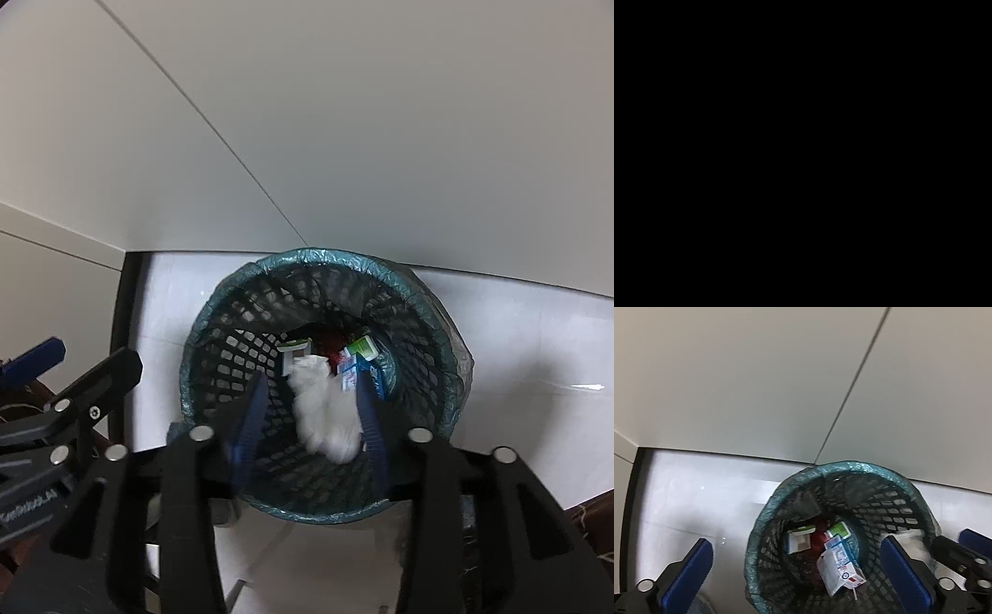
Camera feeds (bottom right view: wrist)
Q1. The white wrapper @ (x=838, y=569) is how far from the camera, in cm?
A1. About 38.5 cm

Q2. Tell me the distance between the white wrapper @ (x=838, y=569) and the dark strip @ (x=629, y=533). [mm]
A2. About 569 mm

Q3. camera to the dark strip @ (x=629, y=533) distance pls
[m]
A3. About 0.447 m

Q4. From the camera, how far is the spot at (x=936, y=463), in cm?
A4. About 35.0 cm

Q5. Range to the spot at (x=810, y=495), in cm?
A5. About 33.2 cm

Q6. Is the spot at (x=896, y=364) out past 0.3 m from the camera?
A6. Nope

